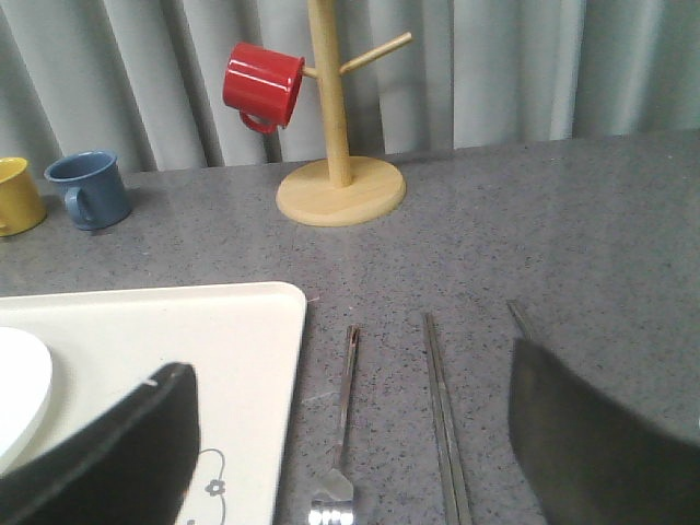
Must the jaws be moved left so they line up with the fork at (331, 500)? Answer yes or no. yes
I want to know how far the fork at (331, 500) is from the camera. Roughly is fine. 0.32 metres
